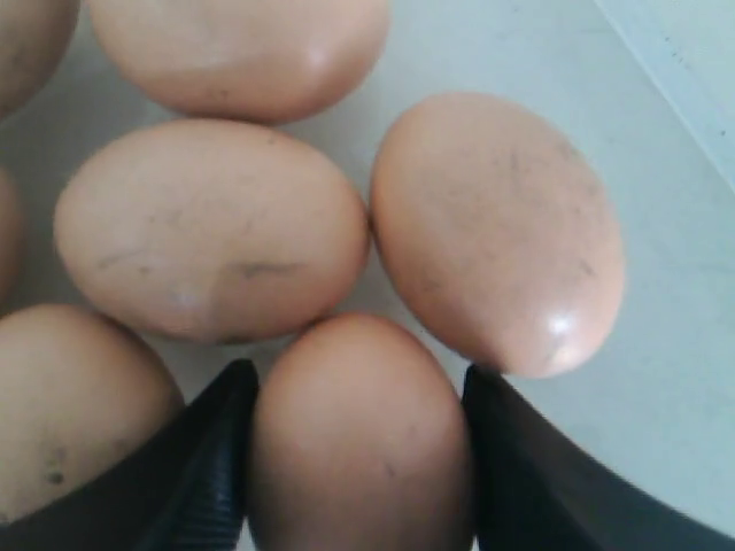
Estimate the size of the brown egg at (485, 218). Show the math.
Real span ~ 5.5 cm
Edges: (408, 112), (587, 358)
Apparent span = sqrt((587 - 408)**2 + (358 - 112)**2) = 304 px
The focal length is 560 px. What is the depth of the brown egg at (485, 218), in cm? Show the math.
Distance from the camera = focal length * real span / apparent span = 560 * 5.5 / 304 = 10.1 cm
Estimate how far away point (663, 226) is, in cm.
14.0
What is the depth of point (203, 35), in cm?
9.5
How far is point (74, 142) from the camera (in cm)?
13.5
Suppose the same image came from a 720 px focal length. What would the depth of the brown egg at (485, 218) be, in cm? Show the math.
Distance from the camera = focal length * real span / apparent span = 720 * 5.5 / 304 = 13.0 cm
